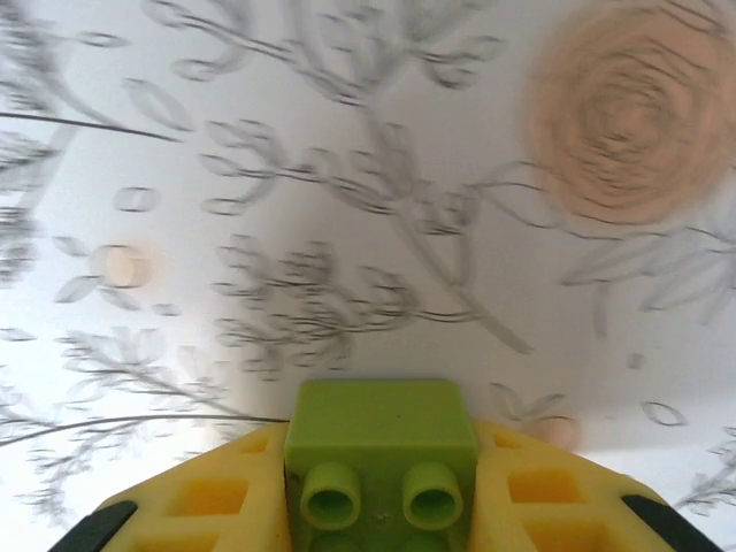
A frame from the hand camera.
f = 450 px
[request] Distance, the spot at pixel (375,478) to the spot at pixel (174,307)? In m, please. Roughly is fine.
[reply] 0.05 meters
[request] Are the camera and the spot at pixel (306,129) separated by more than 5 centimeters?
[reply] yes
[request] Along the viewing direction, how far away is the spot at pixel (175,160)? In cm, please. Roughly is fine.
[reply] 8 centimeters
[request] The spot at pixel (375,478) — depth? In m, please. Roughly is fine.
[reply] 0.07 meters
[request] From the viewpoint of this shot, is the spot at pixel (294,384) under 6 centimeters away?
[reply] no
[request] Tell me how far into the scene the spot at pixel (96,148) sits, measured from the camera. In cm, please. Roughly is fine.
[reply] 8 centimeters
